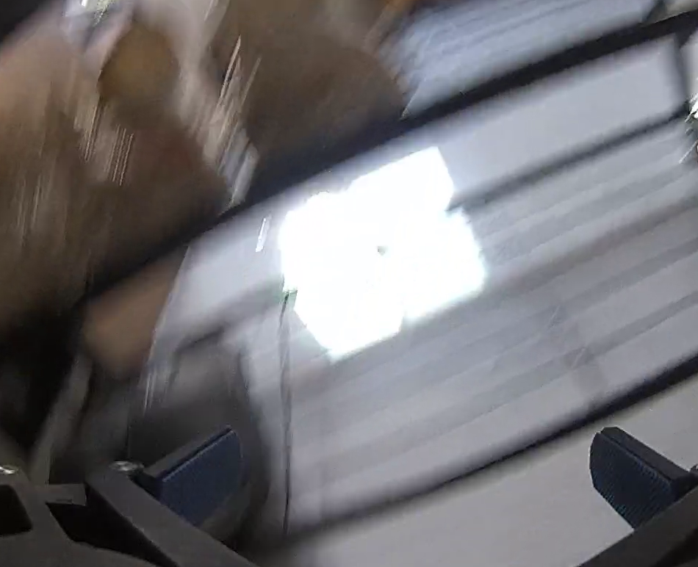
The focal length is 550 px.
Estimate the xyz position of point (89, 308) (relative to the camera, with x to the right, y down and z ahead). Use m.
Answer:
(-0.142, 0.011, 0.274)

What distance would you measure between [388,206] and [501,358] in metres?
0.363

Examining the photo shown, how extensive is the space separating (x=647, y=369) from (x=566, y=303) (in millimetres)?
109

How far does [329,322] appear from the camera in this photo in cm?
60.3

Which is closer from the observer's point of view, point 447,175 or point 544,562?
point 544,562

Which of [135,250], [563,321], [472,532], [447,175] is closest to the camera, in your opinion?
[135,250]

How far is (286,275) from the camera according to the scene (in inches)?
29.09

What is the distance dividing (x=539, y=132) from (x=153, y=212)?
0.617 m

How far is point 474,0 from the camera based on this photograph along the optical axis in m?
1.756

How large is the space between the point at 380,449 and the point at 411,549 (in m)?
0.101

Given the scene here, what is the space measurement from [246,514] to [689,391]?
1.112ft

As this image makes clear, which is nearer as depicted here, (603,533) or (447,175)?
(603,533)

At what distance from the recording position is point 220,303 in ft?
2.538

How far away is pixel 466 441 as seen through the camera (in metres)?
0.397

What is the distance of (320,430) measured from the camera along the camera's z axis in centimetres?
48.3

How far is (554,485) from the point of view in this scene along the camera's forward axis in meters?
0.332

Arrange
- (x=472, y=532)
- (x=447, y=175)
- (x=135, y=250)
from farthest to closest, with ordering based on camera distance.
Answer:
(x=447, y=175) → (x=472, y=532) → (x=135, y=250)

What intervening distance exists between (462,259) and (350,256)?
0.170 m

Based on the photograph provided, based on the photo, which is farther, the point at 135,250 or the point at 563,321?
the point at 563,321

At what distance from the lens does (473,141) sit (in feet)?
2.616

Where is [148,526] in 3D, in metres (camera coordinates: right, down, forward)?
(-0.031, 0.035, 0.072)

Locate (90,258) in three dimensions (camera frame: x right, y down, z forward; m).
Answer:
(-0.140, -0.015, 0.272)

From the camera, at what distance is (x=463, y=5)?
5.667ft
